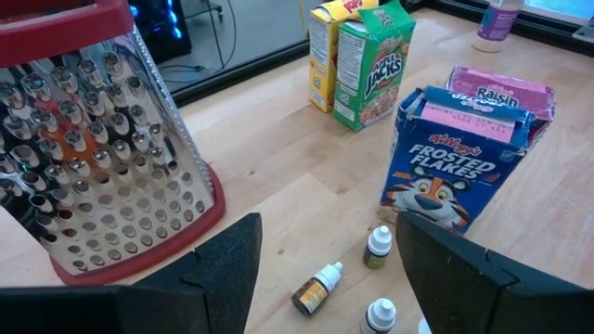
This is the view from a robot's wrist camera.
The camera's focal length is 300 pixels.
Question: Seen from the camera, in which direction would pushing the grater sideways first bring it nearer to the small bottle located at column 310, row 296: left or right?
Answer: right

Question: To put the grater at the image centre by sliding the object itself, should it move right or left?
Answer: right

Question: If you slide a sheet of paper up over the printed photo from its bottom edge, which of the grater or the small bottle located at column 310, row 296 gets hidden first?
Answer: the small bottle

